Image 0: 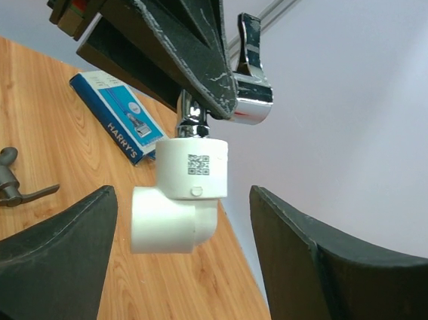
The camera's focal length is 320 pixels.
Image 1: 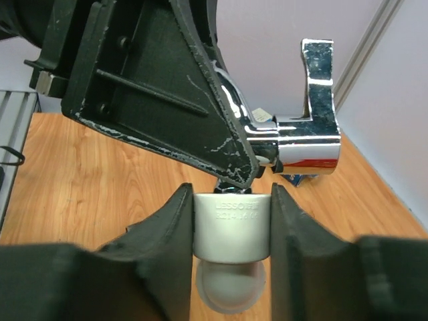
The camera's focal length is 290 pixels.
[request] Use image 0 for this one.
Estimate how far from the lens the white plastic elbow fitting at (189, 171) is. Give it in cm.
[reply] 15.2
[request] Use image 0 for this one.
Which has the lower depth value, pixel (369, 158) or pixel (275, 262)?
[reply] pixel (275, 262)
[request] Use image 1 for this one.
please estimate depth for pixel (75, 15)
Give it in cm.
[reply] 11.8
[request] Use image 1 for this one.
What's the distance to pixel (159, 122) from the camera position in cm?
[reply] 13.0
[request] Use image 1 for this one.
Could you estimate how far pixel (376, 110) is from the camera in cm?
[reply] 67.4
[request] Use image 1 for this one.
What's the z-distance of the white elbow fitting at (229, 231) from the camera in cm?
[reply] 11.6
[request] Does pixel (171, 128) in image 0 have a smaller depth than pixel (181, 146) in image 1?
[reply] No
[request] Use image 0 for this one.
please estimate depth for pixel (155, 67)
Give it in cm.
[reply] 17.2
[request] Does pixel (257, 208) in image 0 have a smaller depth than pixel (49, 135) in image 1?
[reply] Yes
